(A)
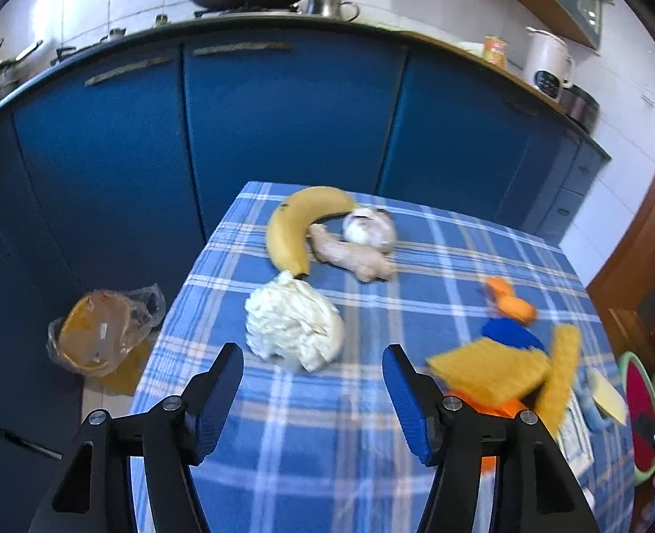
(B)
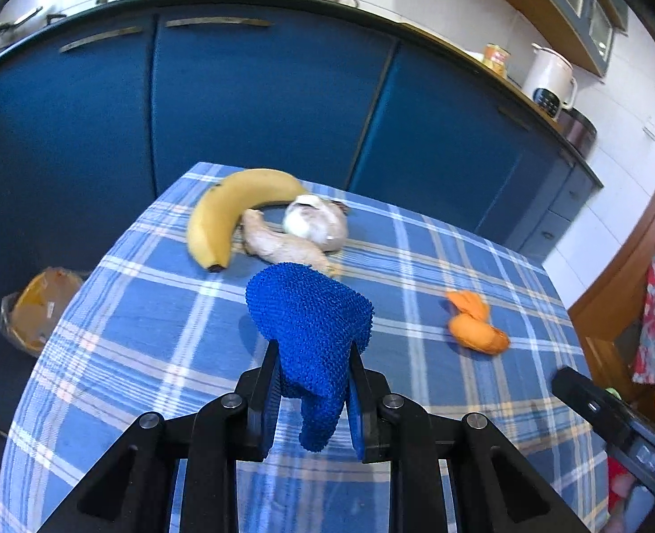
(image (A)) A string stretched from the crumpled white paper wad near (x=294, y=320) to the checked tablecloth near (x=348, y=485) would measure 0.114 m.
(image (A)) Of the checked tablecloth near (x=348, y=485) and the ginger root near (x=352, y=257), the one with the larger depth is the ginger root.
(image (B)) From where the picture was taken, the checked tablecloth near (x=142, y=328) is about 0.143 m away.
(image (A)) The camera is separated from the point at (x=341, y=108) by 0.438 m.
